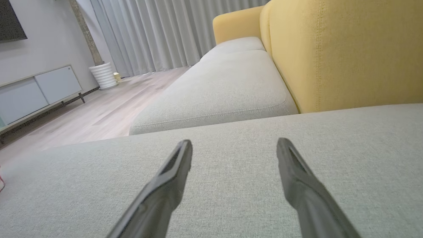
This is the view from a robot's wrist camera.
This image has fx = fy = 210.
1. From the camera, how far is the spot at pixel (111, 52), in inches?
161.6in
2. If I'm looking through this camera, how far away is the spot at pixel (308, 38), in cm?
49.8cm
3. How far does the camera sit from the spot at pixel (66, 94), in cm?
262.2cm
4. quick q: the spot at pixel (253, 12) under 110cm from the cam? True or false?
False
